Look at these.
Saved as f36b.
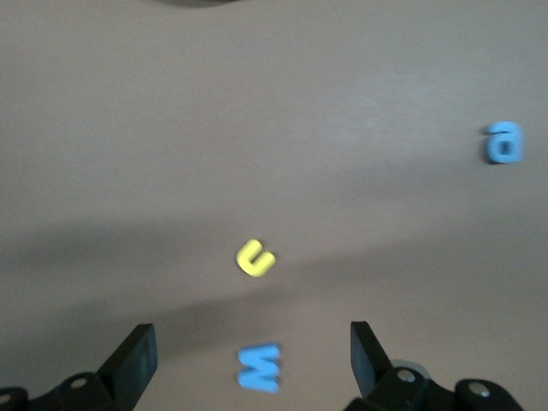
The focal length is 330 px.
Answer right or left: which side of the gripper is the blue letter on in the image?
right

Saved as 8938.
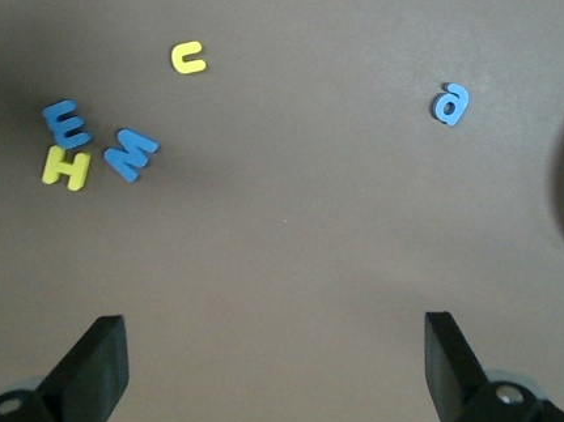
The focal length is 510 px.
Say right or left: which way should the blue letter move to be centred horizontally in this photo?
right

